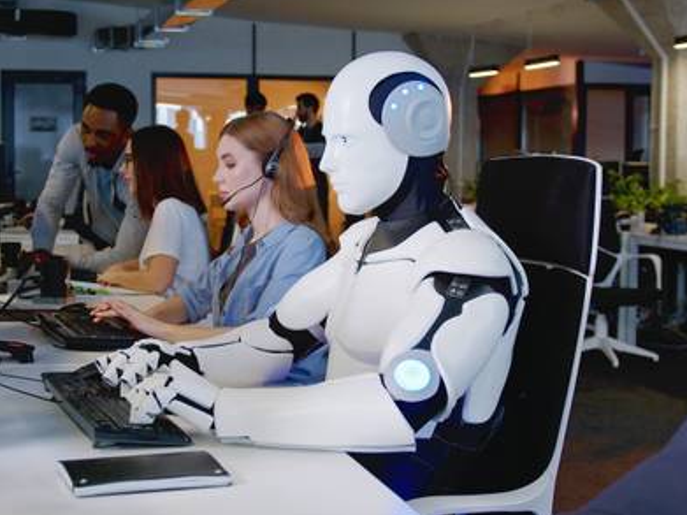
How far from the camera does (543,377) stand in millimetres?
2195

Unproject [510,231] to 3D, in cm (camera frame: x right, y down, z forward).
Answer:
(34, -5, 238)

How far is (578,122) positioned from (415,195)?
16893 millimetres

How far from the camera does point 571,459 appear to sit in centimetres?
477

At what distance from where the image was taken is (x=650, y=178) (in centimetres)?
1178

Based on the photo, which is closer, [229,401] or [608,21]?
[229,401]

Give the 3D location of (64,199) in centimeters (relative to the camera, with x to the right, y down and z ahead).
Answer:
(-127, -26, 519)

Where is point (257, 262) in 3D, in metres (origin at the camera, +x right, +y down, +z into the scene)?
(-0.21, 0.01, 2.86)

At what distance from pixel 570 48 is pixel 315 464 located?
16.1 meters

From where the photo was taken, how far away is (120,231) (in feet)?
15.6

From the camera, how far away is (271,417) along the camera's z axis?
66.2 inches

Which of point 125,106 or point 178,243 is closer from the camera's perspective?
point 178,243

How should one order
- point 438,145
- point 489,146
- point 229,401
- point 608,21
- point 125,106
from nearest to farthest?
1. point 229,401
2. point 438,145
3. point 125,106
4. point 608,21
5. point 489,146

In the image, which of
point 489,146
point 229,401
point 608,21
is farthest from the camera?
point 489,146

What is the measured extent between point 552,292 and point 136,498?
1081 millimetres

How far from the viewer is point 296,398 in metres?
1.73

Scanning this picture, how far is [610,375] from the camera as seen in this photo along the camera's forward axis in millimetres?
6859

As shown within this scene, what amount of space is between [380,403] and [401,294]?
0.83 ft

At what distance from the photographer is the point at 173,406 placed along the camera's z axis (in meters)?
1.68

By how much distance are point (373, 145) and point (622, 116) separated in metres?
17.7

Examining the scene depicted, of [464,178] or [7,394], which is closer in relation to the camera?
[7,394]

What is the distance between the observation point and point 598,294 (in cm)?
710

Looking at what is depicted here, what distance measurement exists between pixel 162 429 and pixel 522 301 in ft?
2.06
